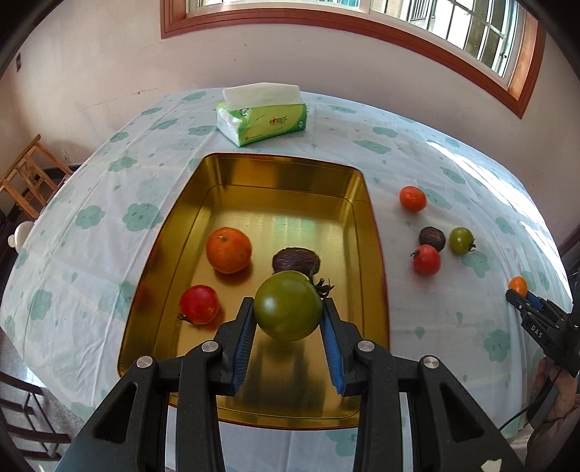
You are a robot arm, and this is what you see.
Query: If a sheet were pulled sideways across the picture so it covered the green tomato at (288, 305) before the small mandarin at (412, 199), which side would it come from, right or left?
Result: left
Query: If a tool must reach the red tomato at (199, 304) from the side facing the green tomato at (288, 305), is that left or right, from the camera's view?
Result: right
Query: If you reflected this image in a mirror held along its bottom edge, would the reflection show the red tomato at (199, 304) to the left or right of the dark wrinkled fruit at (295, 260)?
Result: left
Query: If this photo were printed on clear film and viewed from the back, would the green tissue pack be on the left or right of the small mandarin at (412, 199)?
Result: right
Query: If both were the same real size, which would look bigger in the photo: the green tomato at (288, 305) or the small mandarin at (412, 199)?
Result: the green tomato
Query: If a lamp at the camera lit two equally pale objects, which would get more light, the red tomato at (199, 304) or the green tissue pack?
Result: the red tomato
